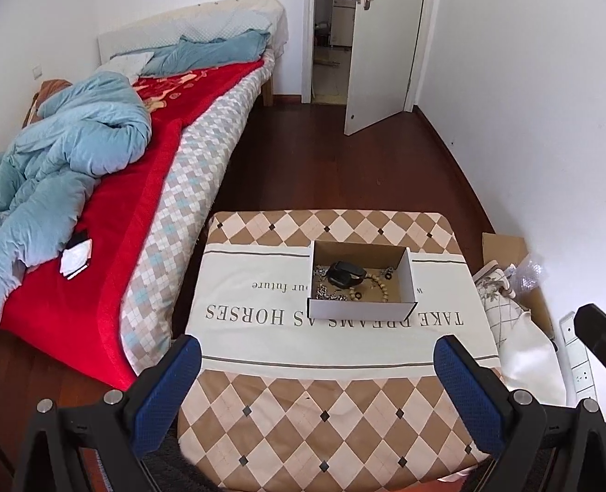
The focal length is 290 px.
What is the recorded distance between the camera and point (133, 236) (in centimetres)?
54.2

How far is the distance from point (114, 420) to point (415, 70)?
2461 mm

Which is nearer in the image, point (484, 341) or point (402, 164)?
point (484, 341)

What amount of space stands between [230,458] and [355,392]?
0.735 ft

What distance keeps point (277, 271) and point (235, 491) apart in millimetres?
409

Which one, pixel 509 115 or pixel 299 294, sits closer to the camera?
pixel 299 294

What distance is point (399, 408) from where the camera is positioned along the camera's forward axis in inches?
14.90

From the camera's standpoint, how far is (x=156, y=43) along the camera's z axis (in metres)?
1.549

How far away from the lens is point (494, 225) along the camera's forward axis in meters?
1.131

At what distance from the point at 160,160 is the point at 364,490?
2.907ft

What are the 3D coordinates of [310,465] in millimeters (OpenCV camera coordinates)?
(7, 321, 325)

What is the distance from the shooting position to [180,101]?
1.078 metres

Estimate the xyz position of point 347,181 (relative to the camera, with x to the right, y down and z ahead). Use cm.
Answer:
(23.3, -34.3, 145.5)

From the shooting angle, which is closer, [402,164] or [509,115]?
[509,115]

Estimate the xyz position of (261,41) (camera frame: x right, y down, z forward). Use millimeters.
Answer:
(-291, -1361, 1522)

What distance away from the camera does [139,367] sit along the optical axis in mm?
459

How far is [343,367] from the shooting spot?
427 mm

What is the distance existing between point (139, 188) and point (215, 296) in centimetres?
38.0

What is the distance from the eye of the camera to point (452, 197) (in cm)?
140.6

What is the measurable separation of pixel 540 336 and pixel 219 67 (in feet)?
6.619

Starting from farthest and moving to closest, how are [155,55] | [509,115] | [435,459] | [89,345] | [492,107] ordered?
[155,55]
[492,107]
[509,115]
[89,345]
[435,459]

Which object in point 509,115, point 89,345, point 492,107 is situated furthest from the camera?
point 492,107

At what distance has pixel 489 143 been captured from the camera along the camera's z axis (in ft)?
3.699
